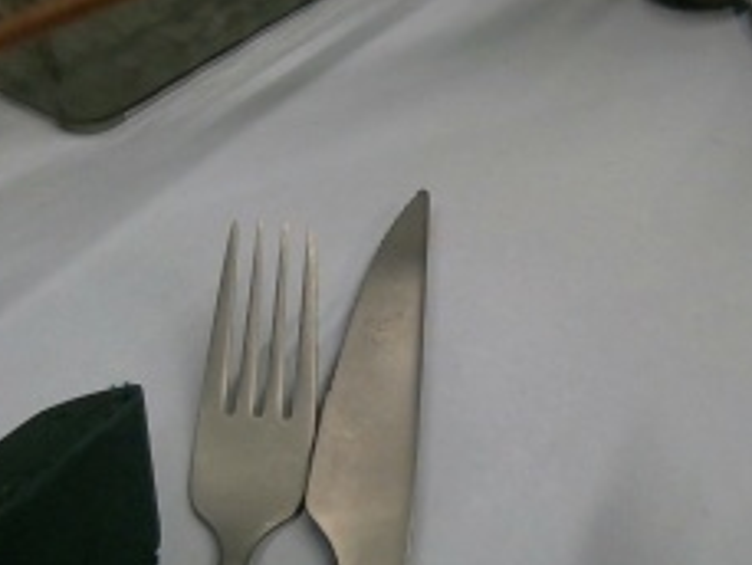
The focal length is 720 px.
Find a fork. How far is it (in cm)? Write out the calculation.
Pixel: (254, 435)
Opposite edges: (192, 490), (299, 504)
Span in the image = sqrt((299 - 192)**2 + (504 - 490)**2) = 108 px
True span ~ 2.1 cm
Depth = focal length * true span / span in the image = 720 * 2.1 / 108 = 14.0 cm
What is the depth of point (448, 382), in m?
0.164
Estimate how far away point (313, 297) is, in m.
0.170
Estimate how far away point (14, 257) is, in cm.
17.1
